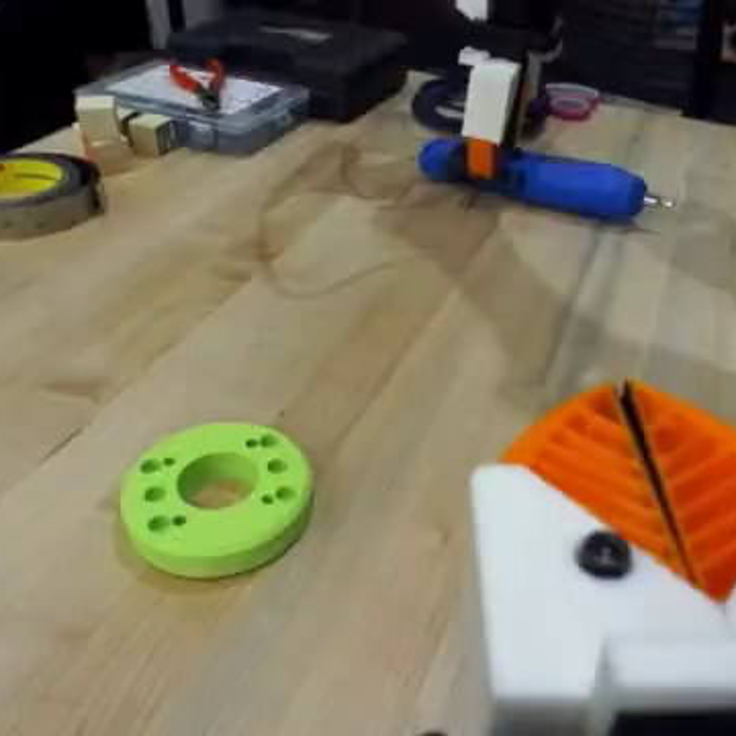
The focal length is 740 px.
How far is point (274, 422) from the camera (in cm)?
42.1
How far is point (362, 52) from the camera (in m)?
0.820
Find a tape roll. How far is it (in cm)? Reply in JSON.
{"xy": [19, 195], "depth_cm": 59.5}
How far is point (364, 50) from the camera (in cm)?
82.7
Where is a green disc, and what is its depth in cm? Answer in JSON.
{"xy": [217, 481], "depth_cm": 37.7}
